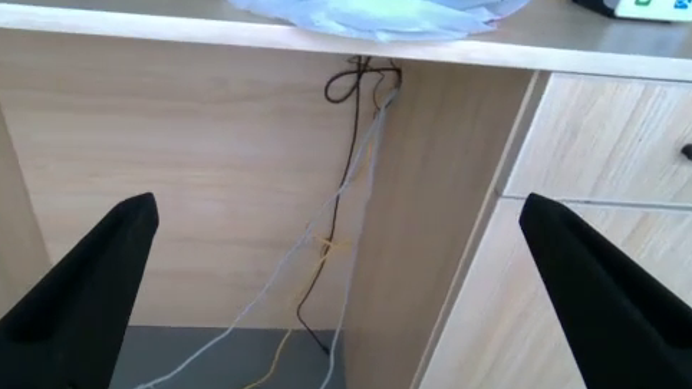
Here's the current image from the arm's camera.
The depth of the spot at pixel <681, 66> is 42.6cm.
Relative to the camera, the spot at pixel <368, 102> sits at a depth of 89.1cm.
The vector from the spot at pixel <194, 114> to the spot at pixel <681, 66> has a length of 73.8cm.
The spot at pixel <546, 368> lies at roughly 67.5cm from the camera.
Straight-line distance, the spot at pixel <262, 371> to the spot at pixel <546, 368>: 70.2cm.
